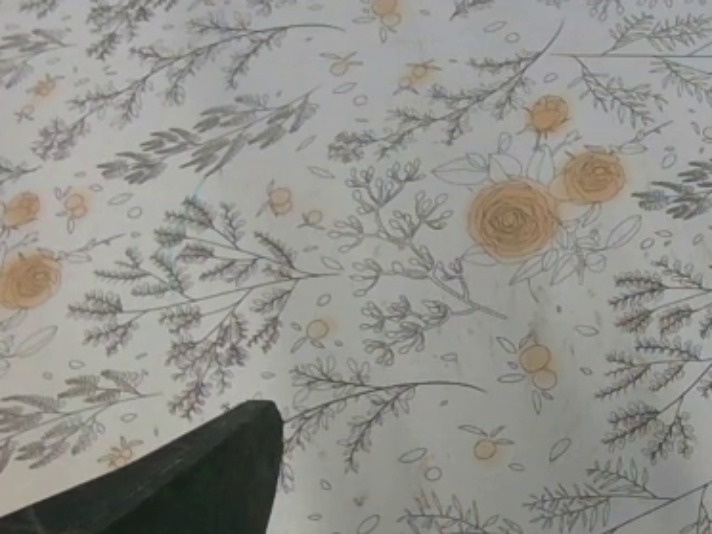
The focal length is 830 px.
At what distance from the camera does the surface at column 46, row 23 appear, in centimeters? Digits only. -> 47.9
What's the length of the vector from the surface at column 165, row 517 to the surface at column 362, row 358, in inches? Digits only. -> 9.7
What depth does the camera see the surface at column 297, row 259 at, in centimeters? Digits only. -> 38.0
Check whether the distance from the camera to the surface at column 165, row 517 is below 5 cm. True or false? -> false
